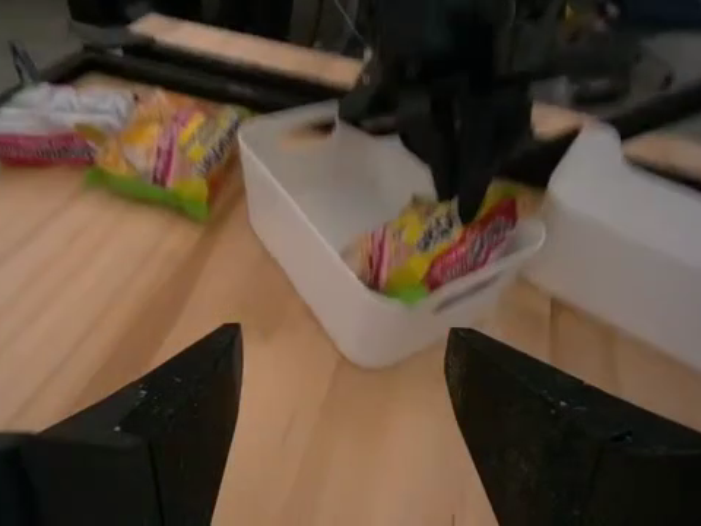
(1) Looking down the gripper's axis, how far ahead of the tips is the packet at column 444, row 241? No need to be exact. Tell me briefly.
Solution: Something like 184 millimeters.
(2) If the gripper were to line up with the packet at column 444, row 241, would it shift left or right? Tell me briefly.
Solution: Right!
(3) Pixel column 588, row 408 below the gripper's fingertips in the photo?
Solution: Yes.
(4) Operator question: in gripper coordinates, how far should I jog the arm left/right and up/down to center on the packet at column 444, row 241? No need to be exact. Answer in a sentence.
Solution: Move 73 millimeters to the right and 30 millimeters down.
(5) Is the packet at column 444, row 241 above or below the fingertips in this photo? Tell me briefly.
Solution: The packet at column 444, row 241 appears above the fingertips in the photo.
